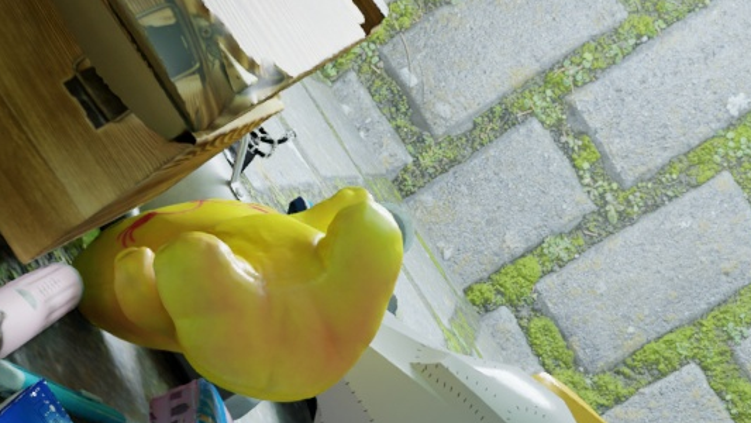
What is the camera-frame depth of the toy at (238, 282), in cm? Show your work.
Edge pixels: (79, 310), (396, 284)
True span parallel to the image plane ≈ 15.5 cm
Span in the image = √((396 - 79)² + (310 - 284)²) = 318 px
Focal length ≈ 1290 px
Depth = focal length · true span / span in the image = 1290 · 15.5 / 318 = 62.9 cm
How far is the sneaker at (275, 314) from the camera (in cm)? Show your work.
Edge pixels: (155, 265), (402, 265)
True span parallel to the image plane ≈ 16.0 cm
Span in the image = 402 - 155 = 247 px
Depth = focal length · true span / span in the image = 1290 · 16.0 / 247 = 83.6 cm
